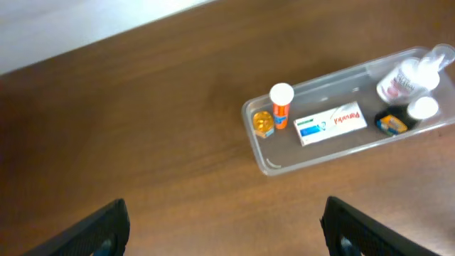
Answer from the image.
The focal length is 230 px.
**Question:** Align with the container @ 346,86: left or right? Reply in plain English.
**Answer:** With respect to the fingers, the container @ 346,86 is located on the right.

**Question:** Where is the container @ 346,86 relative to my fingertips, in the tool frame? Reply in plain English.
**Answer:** The hand-frame displacement from the fingertips to the container @ 346,86 is 22.8 centimeters right, 4.9 centimeters down and 36.3 centimeters forward.

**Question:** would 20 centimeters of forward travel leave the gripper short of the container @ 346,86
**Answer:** yes

